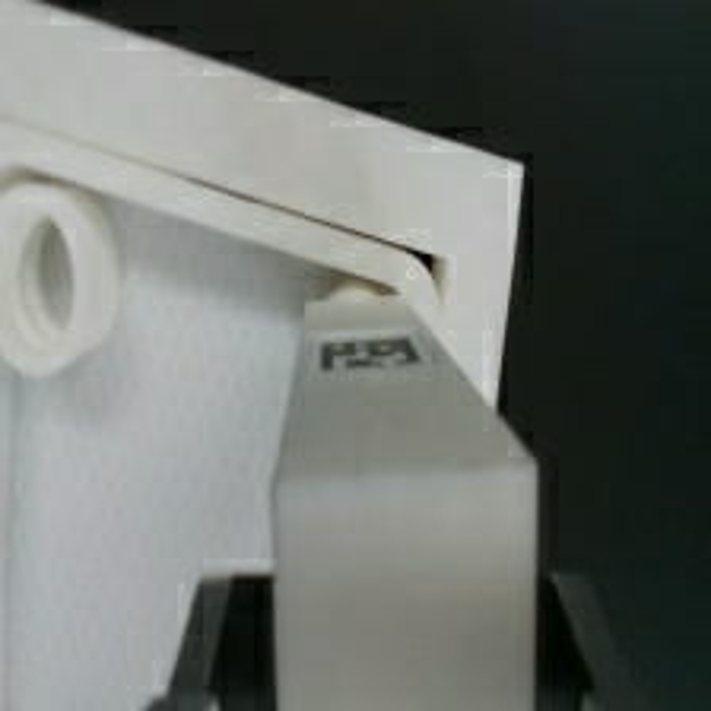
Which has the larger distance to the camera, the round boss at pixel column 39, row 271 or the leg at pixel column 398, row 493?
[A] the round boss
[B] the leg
[A] the round boss
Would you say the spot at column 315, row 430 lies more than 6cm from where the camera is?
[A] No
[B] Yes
[B] Yes
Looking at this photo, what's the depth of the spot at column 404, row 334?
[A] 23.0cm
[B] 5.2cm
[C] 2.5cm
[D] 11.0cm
[D] 11.0cm
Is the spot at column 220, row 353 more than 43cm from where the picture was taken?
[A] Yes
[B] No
[B] No
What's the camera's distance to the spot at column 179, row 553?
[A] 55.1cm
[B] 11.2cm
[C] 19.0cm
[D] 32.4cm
[C] 19.0cm
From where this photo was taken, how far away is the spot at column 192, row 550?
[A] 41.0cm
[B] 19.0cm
[B] 19.0cm
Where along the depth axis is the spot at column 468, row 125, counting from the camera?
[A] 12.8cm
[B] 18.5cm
[B] 18.5cm
